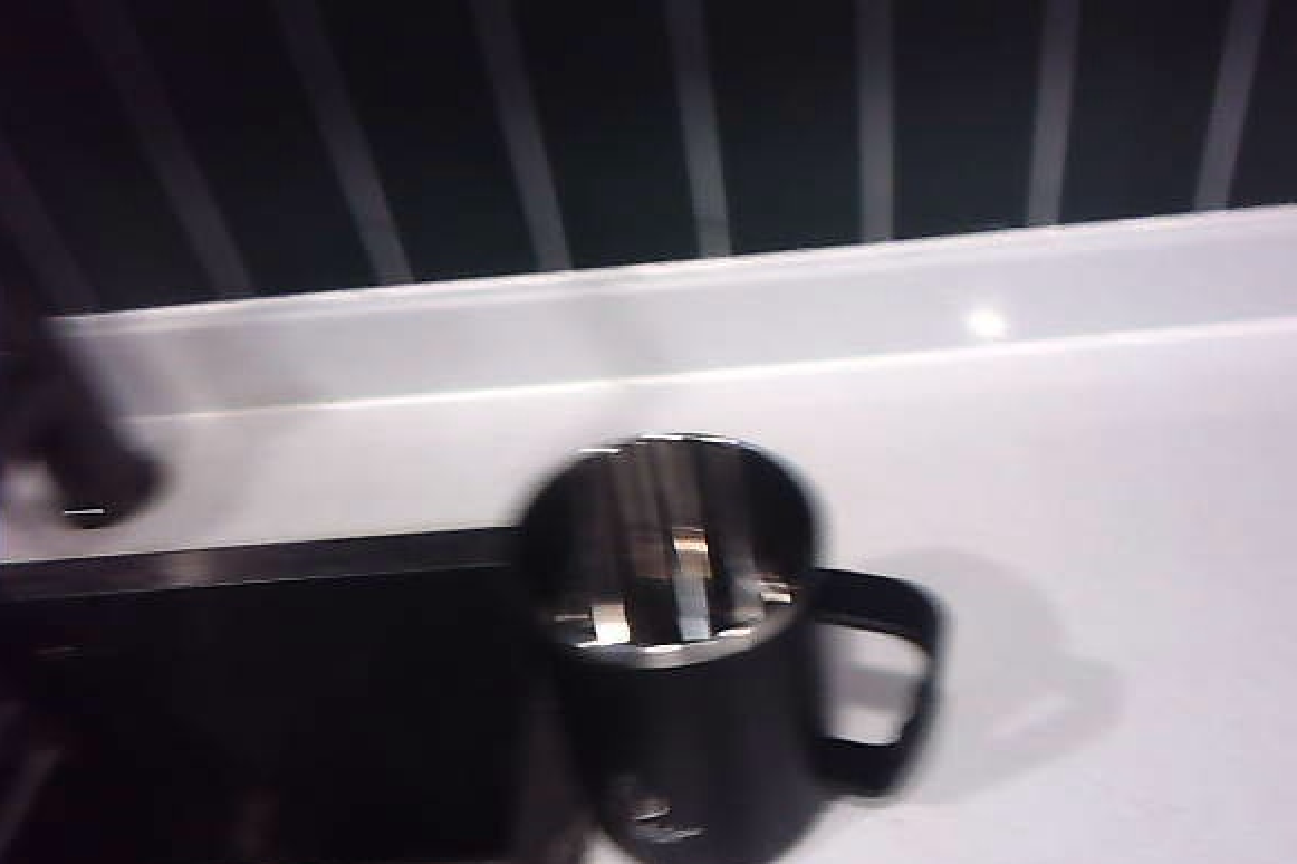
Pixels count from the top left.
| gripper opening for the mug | 93mm |
